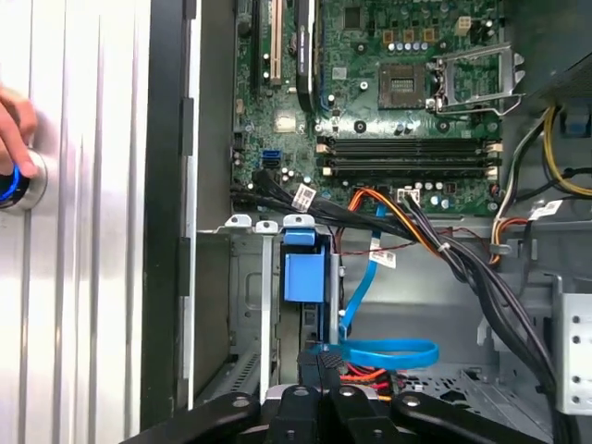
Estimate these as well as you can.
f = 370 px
> Is the blue block located at column 305, row 268 down or up from the motherboard located at column 339, row 85, going by the image?
down
> Versus the blue block located at column 305, row 268, is the motherboard located at column 339, row 85 closer or farther in camera depth?
farther
> With fingers that open to 0.05 meters, is the blue block located at column 305, row 268 too wide for the gripper to close around it? Reply YES or NO.
NO
